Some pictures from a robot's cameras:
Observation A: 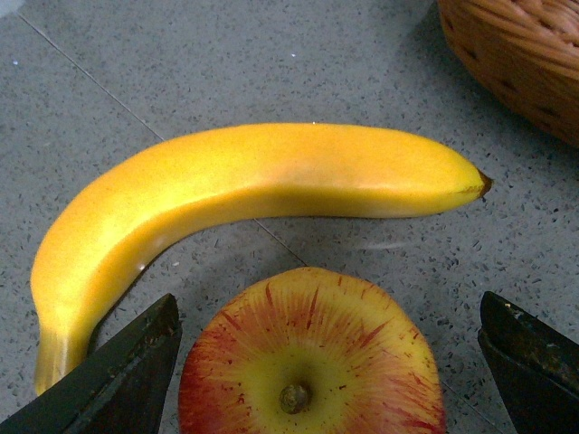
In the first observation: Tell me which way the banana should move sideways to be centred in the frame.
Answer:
Right.
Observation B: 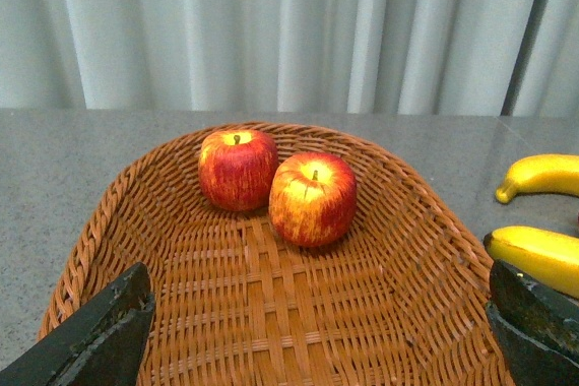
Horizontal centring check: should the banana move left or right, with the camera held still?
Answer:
Left.
